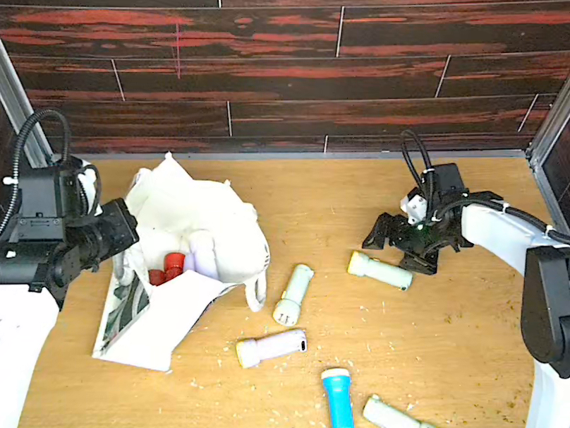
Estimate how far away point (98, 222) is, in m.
0.675
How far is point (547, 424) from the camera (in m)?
0.601
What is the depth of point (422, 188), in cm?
86.4
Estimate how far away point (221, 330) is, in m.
0.946
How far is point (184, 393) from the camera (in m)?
0.877
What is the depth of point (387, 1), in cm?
93.4
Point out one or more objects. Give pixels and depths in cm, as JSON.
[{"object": "blue flashlight", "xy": [338, 390], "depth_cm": 84.8}]
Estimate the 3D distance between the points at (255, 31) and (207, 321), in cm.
55.6
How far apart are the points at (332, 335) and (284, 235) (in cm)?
23.0
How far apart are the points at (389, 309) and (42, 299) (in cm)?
66.2
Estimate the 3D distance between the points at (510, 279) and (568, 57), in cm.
46.6
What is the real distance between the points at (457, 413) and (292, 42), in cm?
72.8
